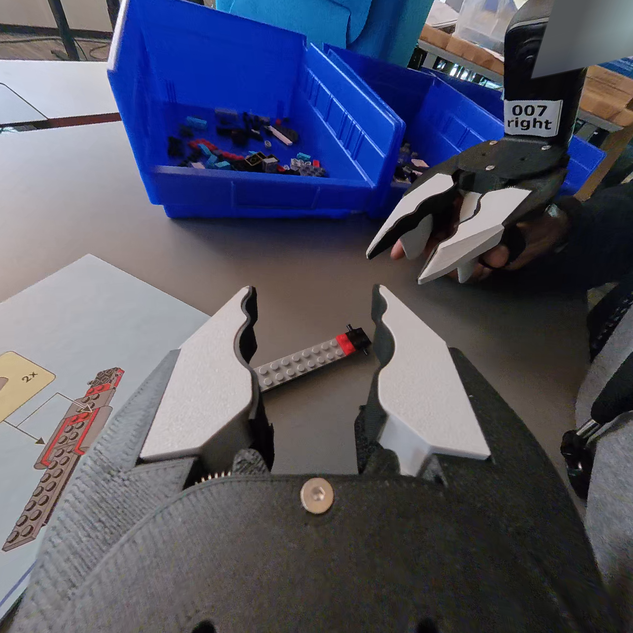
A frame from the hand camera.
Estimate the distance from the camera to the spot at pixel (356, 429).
around 17.2 cm
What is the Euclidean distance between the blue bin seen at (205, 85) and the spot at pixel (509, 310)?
around 49.2 cm
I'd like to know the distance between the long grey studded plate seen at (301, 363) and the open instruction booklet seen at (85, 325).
around 13.8 cm
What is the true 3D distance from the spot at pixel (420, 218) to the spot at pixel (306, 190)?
around 10.4 cm
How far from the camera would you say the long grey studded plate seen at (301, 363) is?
around 18.4 cm
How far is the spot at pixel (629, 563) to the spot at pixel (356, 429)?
around 17.7 cm
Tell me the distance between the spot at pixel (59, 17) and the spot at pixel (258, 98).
around 305.3 cm
